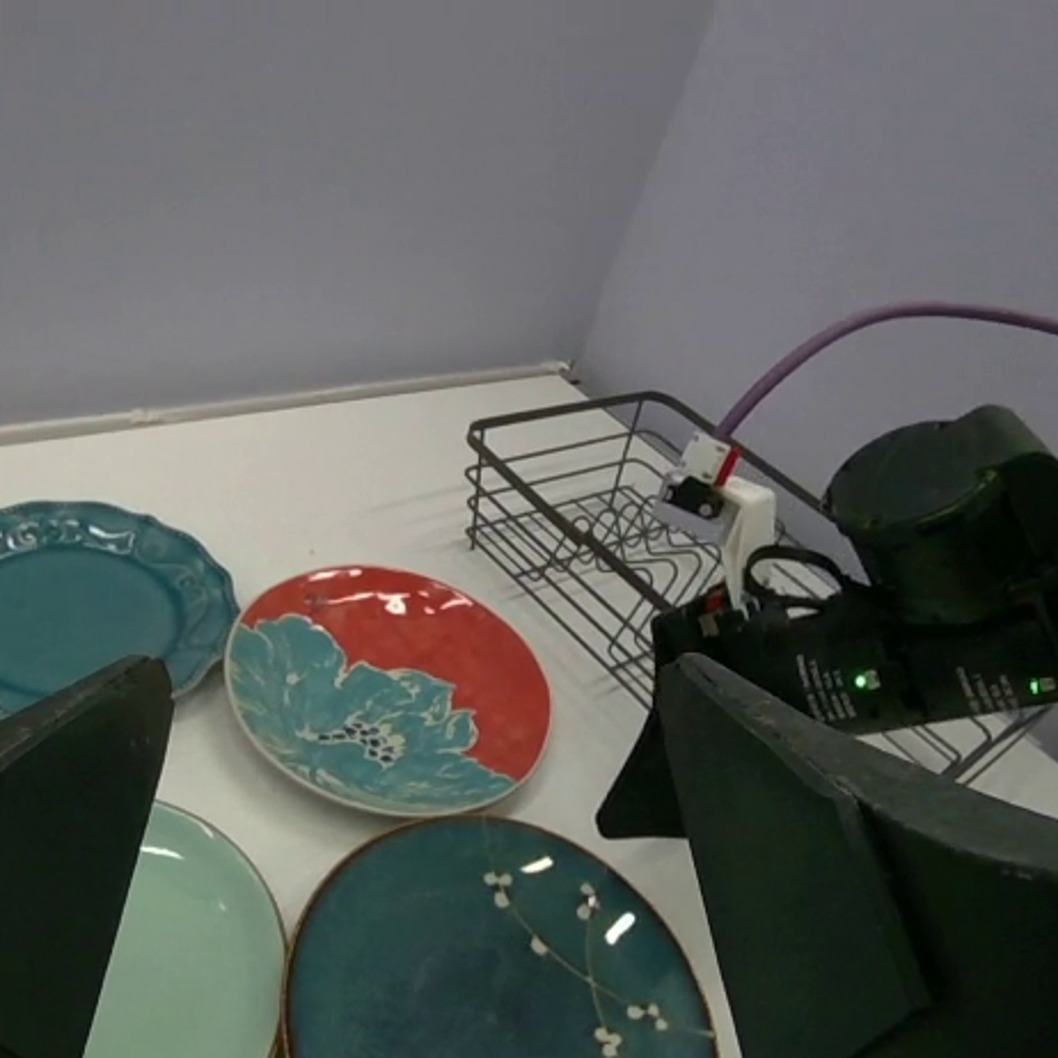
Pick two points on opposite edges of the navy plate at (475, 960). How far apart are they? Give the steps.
Physical span ≈ 20.3 cm
Edge pixels: (291, 957), (683, 957)
Span in pixels = 683 - 291 = 392 px
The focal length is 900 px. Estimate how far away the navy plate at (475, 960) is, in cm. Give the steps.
Distance = focal length · physical span / span in pixels = 900 · 20.3 / 392 = 46.6 cm
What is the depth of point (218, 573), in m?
0.613
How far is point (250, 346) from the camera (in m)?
0.821
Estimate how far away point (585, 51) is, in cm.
82.8
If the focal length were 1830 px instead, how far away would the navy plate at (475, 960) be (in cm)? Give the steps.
Distance = focal length · physical span / span in pixels = 1830 · 20.3 / 392 = 94.8 cm
